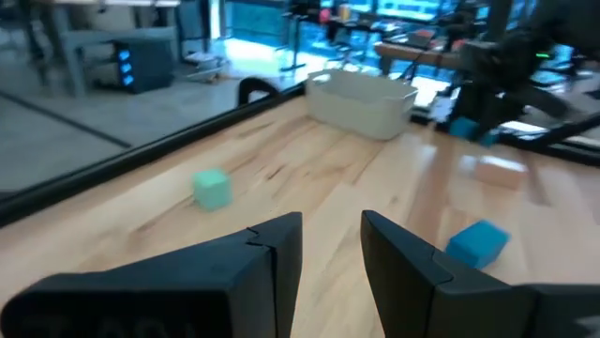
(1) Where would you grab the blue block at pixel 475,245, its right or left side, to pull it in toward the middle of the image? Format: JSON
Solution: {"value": "left"}
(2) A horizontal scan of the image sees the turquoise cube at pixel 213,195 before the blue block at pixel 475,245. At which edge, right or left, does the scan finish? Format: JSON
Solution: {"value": "right"}
